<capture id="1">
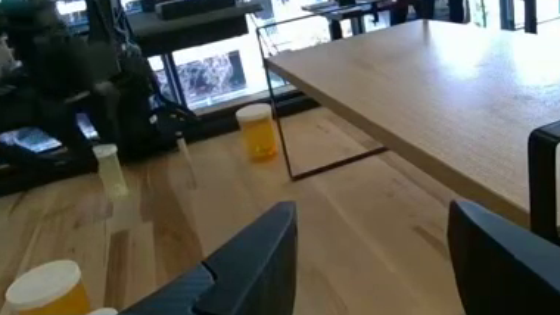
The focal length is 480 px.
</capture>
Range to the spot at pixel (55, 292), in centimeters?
The camera is 34.0 cm from the spot at pixel (55, 292).
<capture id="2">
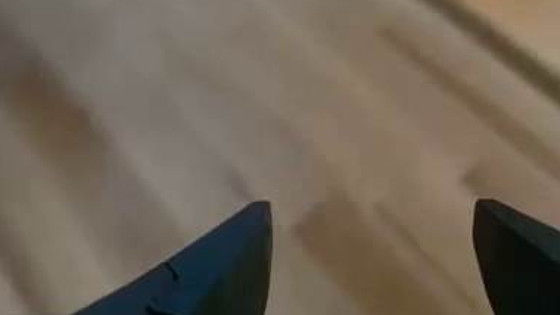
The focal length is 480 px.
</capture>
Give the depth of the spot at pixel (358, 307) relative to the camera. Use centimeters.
That's 24.9 cm.
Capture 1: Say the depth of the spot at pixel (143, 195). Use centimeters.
Depth: 61.7 cm.
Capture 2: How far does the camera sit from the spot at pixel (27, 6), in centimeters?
Close to 35.8 cm.
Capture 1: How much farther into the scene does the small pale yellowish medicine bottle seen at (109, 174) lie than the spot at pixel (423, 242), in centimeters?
Roughly 18.6 cm farther from the camera.
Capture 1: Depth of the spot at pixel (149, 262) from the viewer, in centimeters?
Estimated at 46.8 cm.
